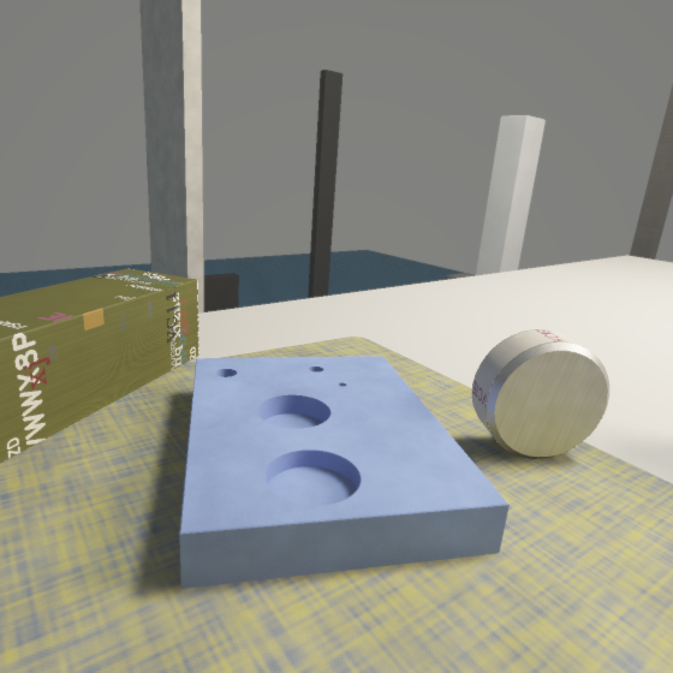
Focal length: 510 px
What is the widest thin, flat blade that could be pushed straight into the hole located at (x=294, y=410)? 4.7cm
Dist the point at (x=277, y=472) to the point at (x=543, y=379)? 17.8cm
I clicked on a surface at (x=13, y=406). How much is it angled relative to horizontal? 90°
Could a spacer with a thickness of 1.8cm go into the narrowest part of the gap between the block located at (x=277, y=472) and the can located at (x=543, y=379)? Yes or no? yes
